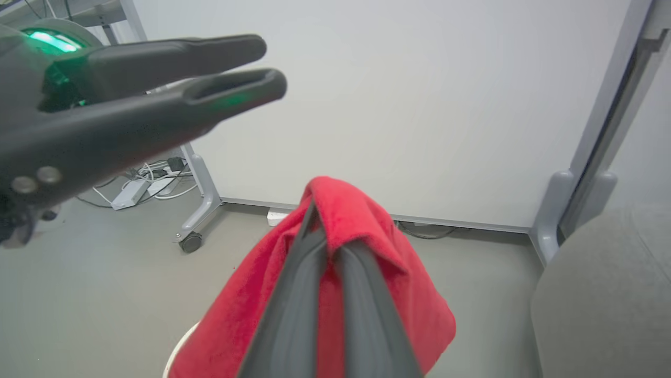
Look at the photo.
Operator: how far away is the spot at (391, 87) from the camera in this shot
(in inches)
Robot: 20 inches
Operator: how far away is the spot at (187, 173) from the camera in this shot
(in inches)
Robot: 47 inches
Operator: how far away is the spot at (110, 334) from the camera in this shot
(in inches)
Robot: 23 inches
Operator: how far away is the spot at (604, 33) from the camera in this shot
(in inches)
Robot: 15 inches
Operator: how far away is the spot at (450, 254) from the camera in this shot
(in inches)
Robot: 26 inches
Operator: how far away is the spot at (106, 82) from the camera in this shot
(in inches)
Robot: 4 inches
